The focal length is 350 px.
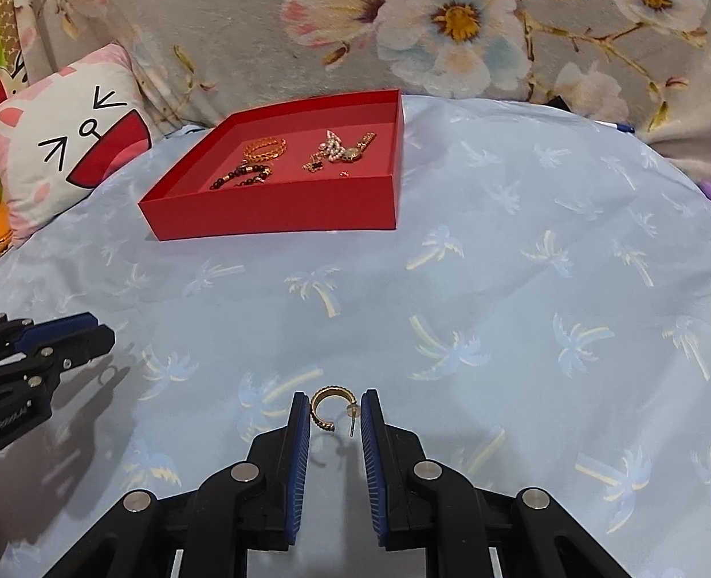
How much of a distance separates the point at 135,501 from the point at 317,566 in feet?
0.297

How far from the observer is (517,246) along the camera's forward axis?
0.809 feet

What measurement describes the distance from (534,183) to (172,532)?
0.369 metres

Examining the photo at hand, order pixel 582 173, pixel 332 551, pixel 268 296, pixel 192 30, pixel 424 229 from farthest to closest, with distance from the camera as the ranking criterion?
pixel 192 30 → pixel 582 173 → pixel 424 229 → pixel 268 296 → pixel 332 551

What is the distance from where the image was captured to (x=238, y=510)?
0.062m

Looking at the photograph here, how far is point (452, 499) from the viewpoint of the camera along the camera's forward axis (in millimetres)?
65

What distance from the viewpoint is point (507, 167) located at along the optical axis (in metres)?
0.329

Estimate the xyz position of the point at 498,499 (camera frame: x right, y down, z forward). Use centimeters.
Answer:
(3.6, 5.0, 7.0)

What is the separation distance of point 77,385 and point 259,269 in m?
0.167

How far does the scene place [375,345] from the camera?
0.195m

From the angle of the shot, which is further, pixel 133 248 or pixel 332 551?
pixel 133 248

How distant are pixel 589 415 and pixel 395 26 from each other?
525 millimetres

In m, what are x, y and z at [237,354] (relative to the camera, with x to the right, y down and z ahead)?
(-0.070, 0.039, 0.200)

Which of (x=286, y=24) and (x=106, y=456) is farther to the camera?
(x=286, y=24)

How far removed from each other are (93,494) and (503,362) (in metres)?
0.241

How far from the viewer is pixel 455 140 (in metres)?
0.369

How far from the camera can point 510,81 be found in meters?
0.434

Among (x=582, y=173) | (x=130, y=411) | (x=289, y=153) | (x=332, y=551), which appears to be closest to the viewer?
(x=332, y=551)

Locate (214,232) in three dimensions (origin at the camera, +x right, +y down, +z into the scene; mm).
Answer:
(-128, -54, 304)

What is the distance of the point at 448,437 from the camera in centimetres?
14.9

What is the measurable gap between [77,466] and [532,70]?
0.662 metres

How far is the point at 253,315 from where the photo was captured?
224 millimetres

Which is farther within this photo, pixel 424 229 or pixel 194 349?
pixel 424 229
